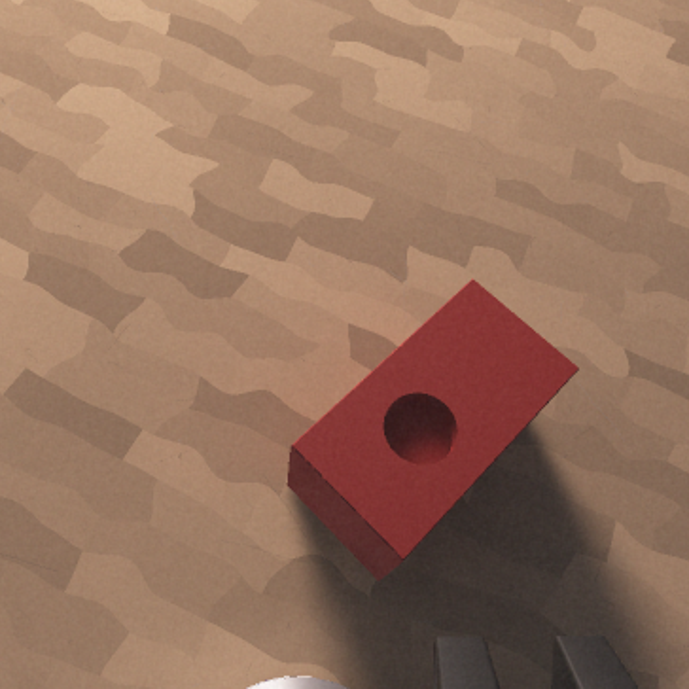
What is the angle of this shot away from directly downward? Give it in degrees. 26°
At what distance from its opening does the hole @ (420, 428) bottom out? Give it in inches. 0.3 in
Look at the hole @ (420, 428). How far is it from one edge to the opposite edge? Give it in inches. 1.0 in
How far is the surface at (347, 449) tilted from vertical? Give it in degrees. 90°
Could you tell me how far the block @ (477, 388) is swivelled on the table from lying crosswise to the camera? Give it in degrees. 45°
